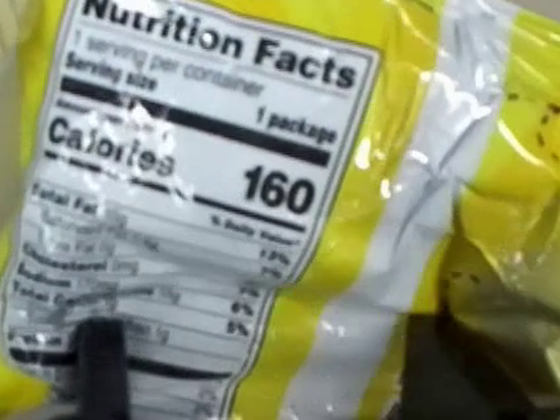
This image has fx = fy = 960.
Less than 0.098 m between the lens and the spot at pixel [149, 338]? Nope
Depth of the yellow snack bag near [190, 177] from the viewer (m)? 0.156
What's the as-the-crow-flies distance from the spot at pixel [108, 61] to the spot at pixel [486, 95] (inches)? 2.4
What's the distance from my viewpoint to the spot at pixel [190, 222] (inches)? 6.2
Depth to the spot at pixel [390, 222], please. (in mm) 164
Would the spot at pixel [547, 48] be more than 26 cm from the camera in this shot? Nope
